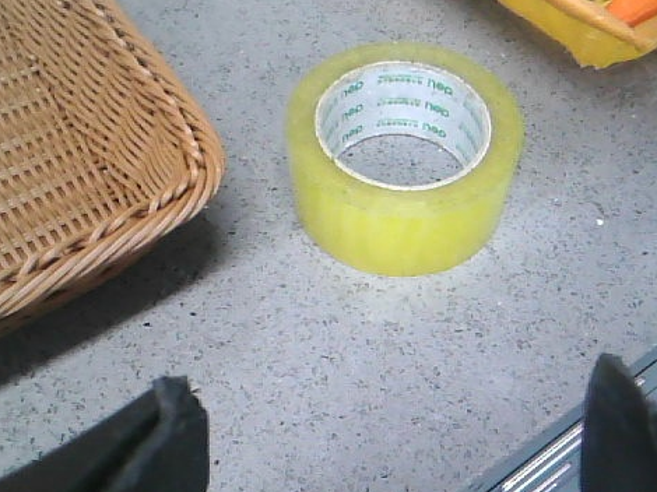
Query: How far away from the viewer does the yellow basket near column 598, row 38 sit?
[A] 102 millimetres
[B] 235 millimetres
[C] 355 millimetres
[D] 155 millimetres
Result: C
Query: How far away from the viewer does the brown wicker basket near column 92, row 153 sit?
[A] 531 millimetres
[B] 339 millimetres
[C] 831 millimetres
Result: B
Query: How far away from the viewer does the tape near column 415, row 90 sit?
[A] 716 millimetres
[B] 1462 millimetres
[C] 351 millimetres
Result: C
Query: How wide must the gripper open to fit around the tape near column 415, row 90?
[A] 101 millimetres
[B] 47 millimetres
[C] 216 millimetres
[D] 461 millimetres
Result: A
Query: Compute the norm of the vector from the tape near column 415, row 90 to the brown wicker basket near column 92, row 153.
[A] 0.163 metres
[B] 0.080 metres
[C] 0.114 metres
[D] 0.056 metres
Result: A
